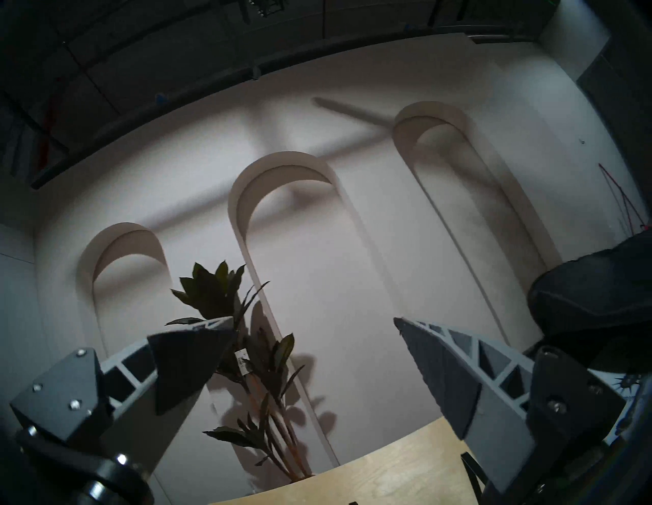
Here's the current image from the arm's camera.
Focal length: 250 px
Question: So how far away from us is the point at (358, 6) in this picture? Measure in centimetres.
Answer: 299.7 centimetres

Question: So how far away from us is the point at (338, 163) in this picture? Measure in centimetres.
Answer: 173.4 centimetres

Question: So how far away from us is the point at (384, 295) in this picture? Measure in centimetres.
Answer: 168.6 centimetres

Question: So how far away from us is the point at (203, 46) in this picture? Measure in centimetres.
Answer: 258.4 centimetres

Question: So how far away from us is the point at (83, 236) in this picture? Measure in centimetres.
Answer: 158.3 centimetres

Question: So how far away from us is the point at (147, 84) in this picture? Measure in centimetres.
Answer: 281.2 centimetres

